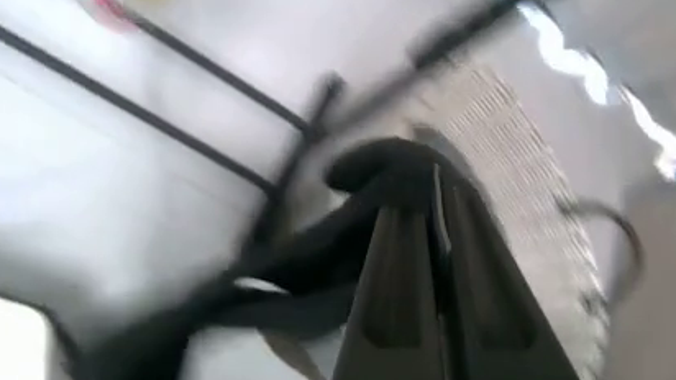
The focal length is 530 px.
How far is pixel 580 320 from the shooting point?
2.273 ft

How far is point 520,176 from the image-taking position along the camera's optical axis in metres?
0.747

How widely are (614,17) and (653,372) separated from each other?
0.851 metres

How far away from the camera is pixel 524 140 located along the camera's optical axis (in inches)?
28.09

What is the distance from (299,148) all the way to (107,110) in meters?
0.328

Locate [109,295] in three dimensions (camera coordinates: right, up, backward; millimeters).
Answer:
(-350, -164, -844)

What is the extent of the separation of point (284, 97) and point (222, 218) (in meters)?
0.268

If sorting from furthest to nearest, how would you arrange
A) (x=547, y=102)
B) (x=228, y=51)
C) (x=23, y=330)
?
(x=547, y=102) > (x=228, y=51) > (x=23, y=330)

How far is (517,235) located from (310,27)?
60.3 cm

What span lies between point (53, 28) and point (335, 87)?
48.8cm

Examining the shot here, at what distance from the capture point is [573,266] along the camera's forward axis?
0.703 meters

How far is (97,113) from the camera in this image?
888mm

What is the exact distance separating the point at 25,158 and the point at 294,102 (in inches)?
17.97

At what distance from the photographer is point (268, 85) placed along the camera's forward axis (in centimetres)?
102.9

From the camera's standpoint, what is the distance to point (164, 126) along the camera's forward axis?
92.9 cm

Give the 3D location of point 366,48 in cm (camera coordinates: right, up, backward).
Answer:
(6.4, 30.5, -114.9)

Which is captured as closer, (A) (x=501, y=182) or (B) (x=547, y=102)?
(A) (x=501, y=182)

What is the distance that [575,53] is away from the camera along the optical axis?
140.2 cm

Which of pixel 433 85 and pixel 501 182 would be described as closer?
pixel 433 85

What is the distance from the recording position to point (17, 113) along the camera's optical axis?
2.754 feet

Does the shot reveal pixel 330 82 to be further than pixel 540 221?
Yes

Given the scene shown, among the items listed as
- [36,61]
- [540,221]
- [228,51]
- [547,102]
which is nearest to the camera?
[540,221]

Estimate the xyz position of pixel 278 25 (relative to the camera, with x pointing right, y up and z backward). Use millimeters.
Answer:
(-115, 324, -1067)
